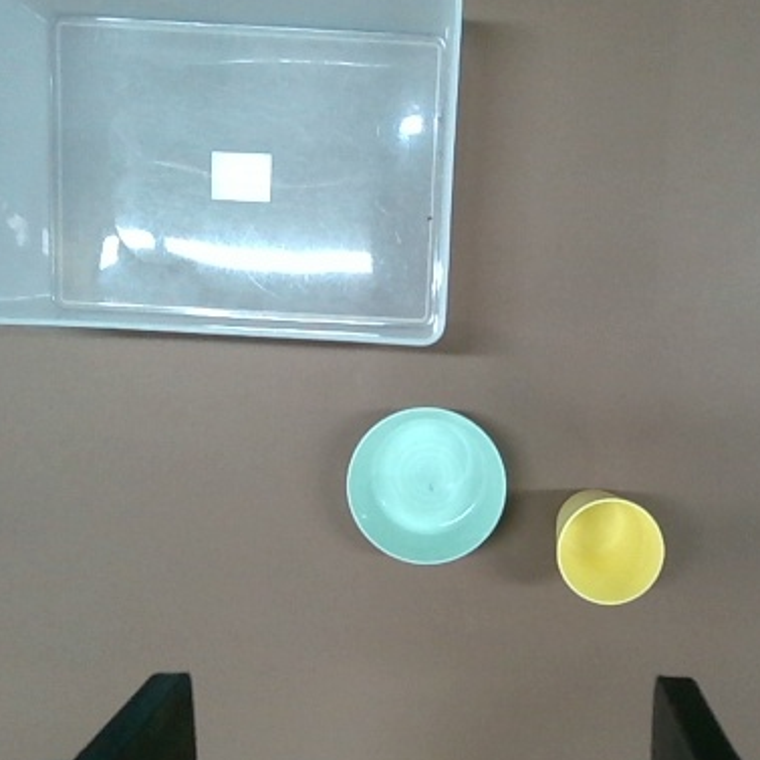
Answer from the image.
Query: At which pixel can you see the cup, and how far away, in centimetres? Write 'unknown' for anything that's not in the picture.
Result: (x=607, y=551), 60 cm
